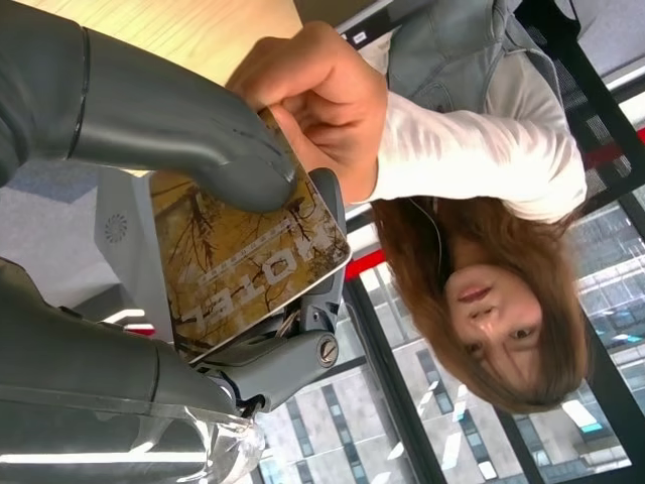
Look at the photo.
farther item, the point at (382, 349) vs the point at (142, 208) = The point at (382, 349)
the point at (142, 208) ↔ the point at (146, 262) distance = 0.2 m
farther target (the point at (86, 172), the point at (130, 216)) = The point at (86, 172)
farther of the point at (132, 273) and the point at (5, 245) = The point at (5, 245)
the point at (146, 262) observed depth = 1.3 m
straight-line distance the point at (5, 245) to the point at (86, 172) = 0.7 m
